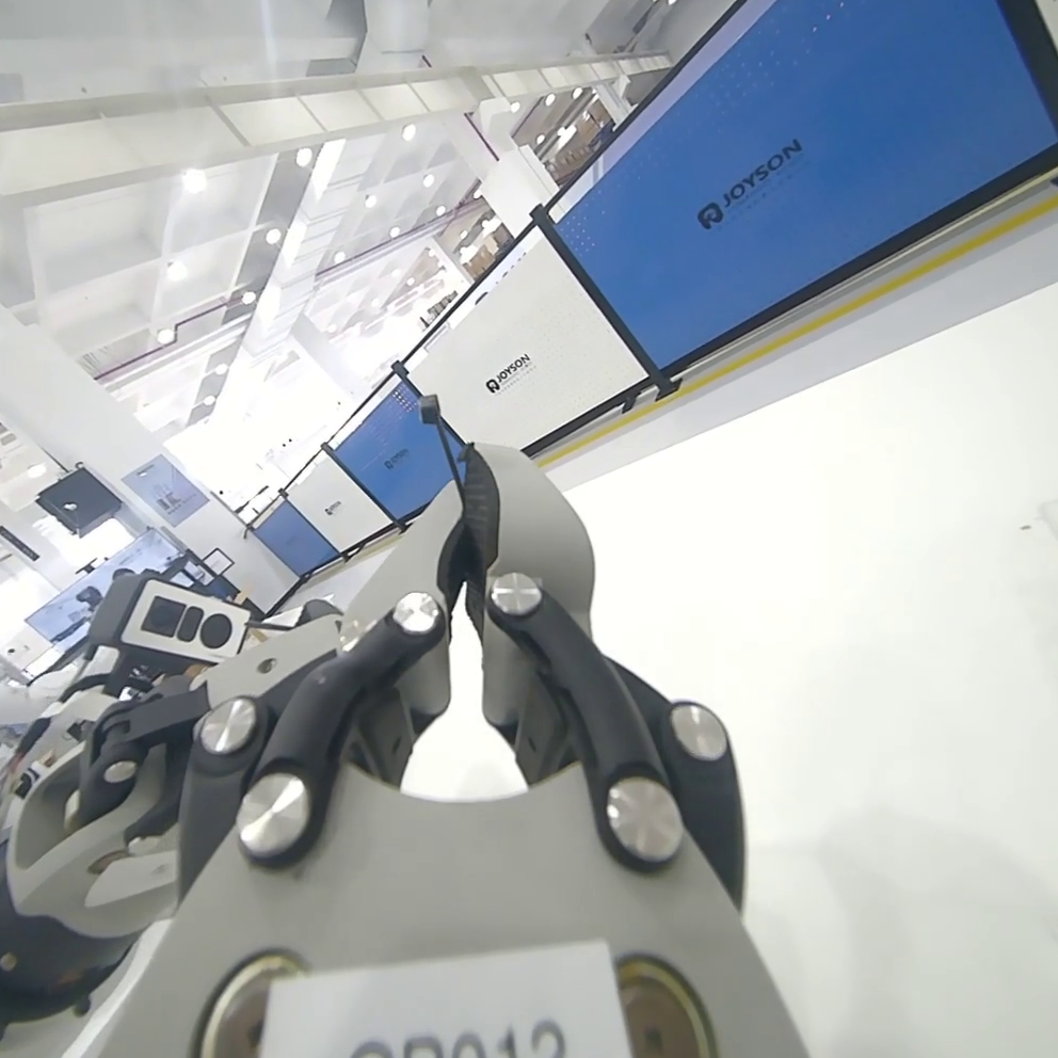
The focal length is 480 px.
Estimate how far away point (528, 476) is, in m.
0.12
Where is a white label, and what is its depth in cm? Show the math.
Location: (541, 1011)
Edges: (267, 1008), (620, 1008)
Span in the image = 620 − 267 = 353 px
Actual span ≈ 3.3 cm
Depth = focal length × actual span ÷ span in the image = 480 × 3.3 ÷ 353 = 4.5 cm
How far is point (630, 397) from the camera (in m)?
2.69
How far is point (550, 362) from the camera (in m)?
2.77
